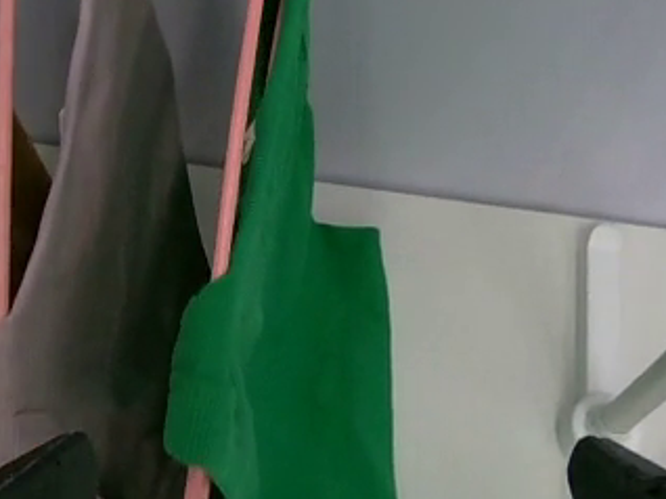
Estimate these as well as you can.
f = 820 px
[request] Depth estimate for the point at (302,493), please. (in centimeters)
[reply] approximately 53 cm
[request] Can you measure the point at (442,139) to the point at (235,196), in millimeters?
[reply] approximately 432 mm
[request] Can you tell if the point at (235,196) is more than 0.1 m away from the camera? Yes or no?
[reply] yes
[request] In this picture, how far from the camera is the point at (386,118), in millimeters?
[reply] approximately 639 mm
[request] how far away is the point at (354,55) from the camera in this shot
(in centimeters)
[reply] approximately 58 cm
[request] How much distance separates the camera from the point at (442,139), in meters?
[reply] approximately 0.65 m
